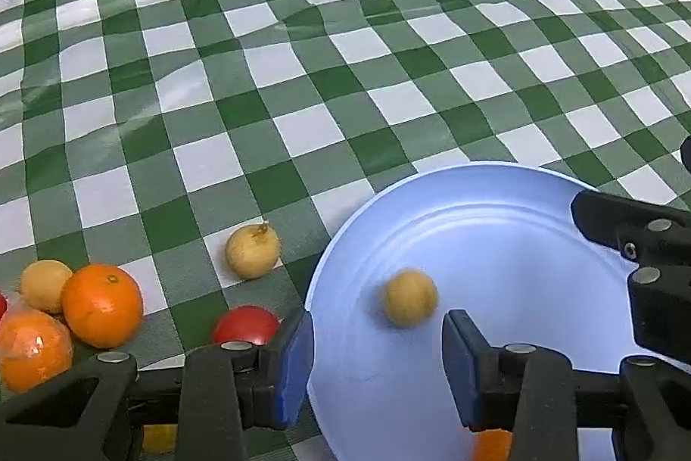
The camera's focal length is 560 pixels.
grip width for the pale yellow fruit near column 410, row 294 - 2.5 cm
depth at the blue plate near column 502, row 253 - 28.9 cm
